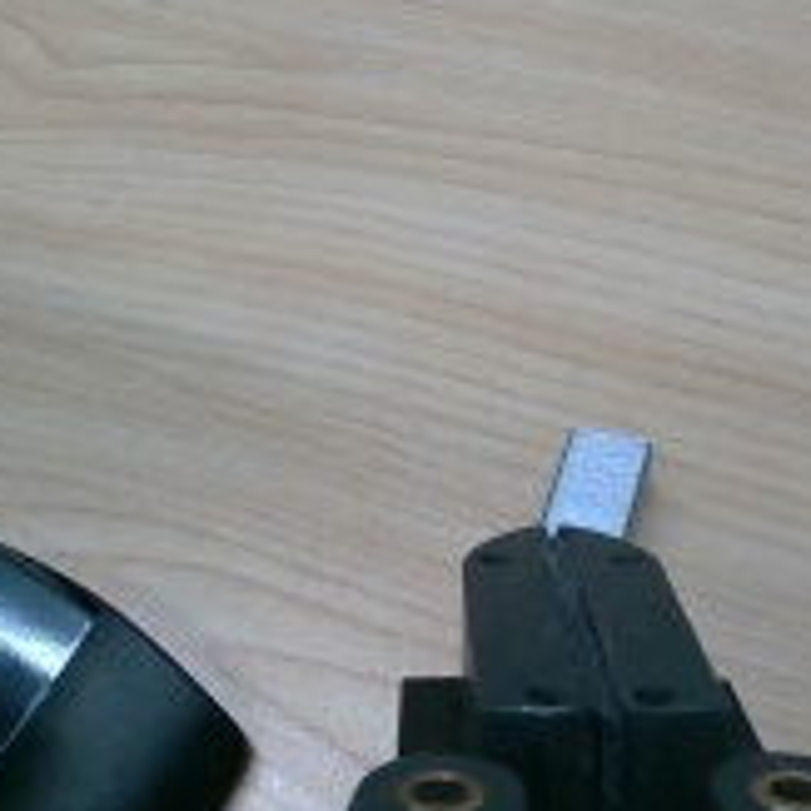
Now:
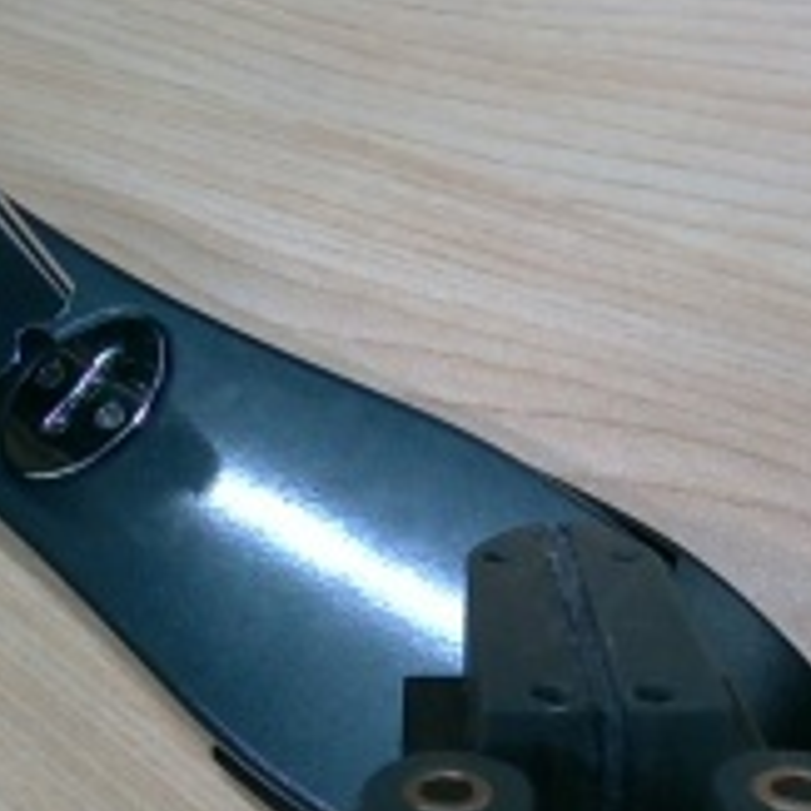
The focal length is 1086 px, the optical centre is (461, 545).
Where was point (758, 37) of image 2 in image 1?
[238, 209]
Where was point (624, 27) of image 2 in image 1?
[138, 200]
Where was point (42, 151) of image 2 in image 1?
out of view
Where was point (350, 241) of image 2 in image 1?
out of view
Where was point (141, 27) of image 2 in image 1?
out of view
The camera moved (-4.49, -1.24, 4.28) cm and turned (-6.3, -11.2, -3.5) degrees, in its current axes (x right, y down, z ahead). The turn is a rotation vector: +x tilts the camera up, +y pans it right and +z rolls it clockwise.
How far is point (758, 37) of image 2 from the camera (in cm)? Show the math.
Same point in image 1: (238, 209)
Lens distortion: small
Corrected for the turn = (238, 209) rotated by (6.3, 11.2, 3.5) degrees = (474, 74)
Shift in x = 474 − 758 = -284 px
Pixels from centre = 474 − 461 = 13 px
Depth = (focal length × move right − pixels from centre × move ahead) ÷ shift = (1086 × (-4.49) − 13 × 4.28) ÷ (-284) = (-4876.14 − 55.64) ÷ (-284) = -4931.78 ÷ (-284) = 17.4 cm
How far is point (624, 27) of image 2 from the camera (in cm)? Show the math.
Same point in image 1: (138, 200)
Lens distortion: small
Corrected for the turn = (138, 200) rotated by (6.3, 11.2, 3.5) degrees = (376, 65)
Shift in x = 376 − 624 = -248 px
Pixels from centre = 376 − 461 = -85 px
Depth = (focal length × move right − pixels from centre × move ahead) ÷ shift = (1086 × (-4.49) − (-85) × 4.28) ÷ (-248) = (-4876.14 − (-363.8)) ÷ (-248) = -4512.34 ÷ (-248) = 18.2 cm
